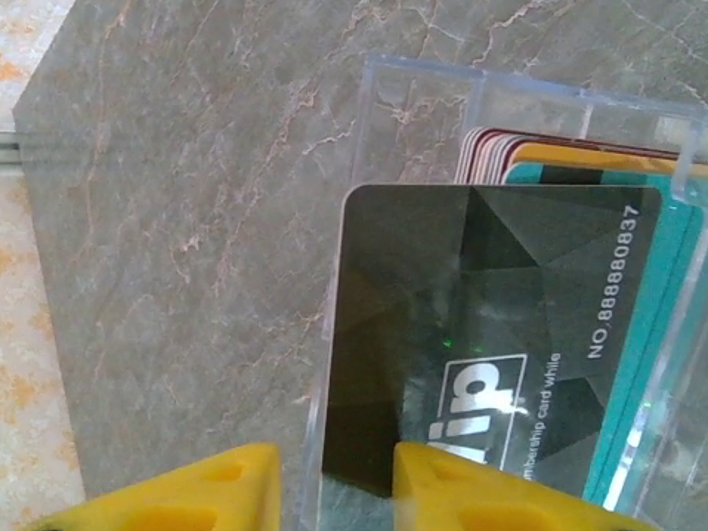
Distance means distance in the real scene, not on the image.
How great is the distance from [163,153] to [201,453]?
0.189 metres

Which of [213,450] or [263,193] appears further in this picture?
[213,450]

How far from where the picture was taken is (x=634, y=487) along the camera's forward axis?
0.571ft

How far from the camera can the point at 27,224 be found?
63.0 centimetres

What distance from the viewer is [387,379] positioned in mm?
87

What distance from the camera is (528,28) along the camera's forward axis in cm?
18.0

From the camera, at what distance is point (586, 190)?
0.302 ft

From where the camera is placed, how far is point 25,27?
0.444 m

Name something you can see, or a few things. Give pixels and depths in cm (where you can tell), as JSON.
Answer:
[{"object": "teal card", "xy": [645, 342]}, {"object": "black card", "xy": [492, 318], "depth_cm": 9.2}]

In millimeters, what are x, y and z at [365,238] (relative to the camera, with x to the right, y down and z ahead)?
(2, -4, 80)

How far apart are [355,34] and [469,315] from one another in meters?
0.174

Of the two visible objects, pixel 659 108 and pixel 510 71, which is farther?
pixel 510 71

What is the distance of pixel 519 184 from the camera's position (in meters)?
0.087

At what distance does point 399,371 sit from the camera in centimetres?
8.7

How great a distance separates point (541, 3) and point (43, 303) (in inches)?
24.08

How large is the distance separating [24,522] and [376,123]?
22.39 inches

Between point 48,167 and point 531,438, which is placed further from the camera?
point 48,167

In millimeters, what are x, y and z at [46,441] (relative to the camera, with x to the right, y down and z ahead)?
(-322, 184, 595)
